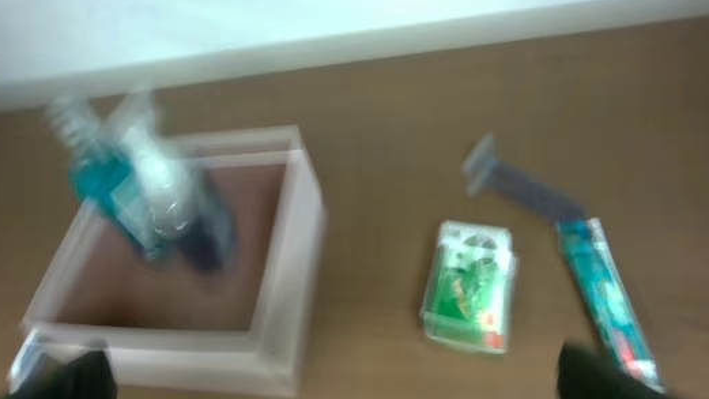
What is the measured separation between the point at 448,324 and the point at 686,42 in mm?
426

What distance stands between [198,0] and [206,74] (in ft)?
0.33

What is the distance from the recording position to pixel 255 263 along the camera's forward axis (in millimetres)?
425

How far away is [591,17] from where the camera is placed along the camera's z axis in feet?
1.84

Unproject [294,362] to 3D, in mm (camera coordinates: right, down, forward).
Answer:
(-49, 133, 355)

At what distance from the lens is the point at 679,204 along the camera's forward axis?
0.39 meters

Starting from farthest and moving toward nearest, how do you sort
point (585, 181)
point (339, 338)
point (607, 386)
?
point (585, 181)
point (339, 338)
point (607, 386)

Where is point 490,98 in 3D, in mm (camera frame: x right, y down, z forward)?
(151, -112, 505)

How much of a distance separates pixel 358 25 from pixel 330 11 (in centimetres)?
4.4

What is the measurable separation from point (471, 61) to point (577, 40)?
0.12 metres

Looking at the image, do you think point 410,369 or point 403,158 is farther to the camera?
point 403,158

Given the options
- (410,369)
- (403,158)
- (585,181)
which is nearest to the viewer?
(410,369)

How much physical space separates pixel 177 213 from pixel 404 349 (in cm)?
21.6

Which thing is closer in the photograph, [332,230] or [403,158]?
[332,230]

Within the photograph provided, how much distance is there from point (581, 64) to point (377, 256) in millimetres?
326

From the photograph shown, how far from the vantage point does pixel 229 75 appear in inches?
24.75

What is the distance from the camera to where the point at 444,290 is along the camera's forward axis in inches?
13.69

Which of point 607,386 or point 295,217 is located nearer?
point 607,386

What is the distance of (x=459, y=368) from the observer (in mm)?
338

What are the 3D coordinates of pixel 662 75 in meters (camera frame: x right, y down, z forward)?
(0.320, -0.129, 0.482)

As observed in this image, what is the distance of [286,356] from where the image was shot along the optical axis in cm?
33.7

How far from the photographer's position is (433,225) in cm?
41.8

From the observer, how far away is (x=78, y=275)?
0.36 metres
